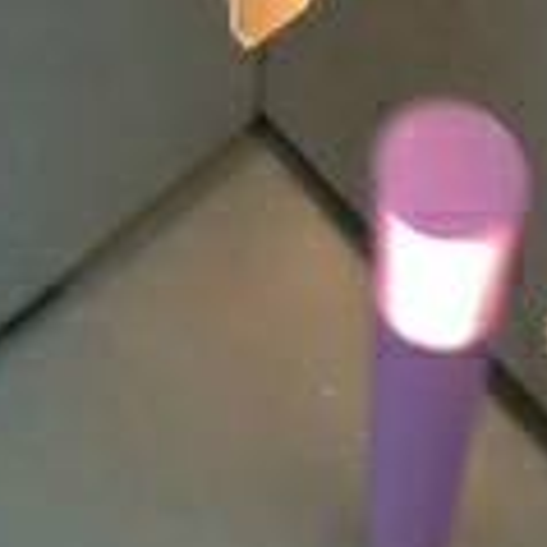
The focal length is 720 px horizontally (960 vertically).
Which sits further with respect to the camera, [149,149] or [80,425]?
[149,149]

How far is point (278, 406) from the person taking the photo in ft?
0.992

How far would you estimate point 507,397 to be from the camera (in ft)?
0.965

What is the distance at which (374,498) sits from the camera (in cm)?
23.2

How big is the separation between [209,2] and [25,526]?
0.640 feet

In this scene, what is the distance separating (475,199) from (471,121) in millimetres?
18

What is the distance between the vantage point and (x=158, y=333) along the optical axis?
1.068 feet

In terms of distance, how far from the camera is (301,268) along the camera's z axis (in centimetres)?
33.5

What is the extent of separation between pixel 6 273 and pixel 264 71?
141 millimetres

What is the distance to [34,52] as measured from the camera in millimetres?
325

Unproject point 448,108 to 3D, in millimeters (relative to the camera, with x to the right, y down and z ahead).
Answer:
(40, -28, 160)

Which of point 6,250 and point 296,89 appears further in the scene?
point 296,89

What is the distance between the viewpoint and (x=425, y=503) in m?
0.215

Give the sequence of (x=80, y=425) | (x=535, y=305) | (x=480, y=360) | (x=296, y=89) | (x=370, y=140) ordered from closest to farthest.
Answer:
(x=480, y=360)
(x=535, y=305)
(x=80, y=425)
(x=370, y=140)
(x=296, y=89)

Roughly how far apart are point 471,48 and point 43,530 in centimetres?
22.6

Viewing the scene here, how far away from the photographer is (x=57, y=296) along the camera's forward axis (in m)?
0.339

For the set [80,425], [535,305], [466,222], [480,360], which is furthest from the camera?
[80,425]

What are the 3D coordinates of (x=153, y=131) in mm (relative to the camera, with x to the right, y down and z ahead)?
(-55, -50, 349)

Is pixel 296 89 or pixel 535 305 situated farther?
pixel 296 89

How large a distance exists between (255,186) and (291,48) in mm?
54

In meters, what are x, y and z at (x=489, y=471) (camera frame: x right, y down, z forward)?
(0.087, 0.060, 0.280)

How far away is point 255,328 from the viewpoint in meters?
0.322

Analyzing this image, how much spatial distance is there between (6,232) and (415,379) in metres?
0.214
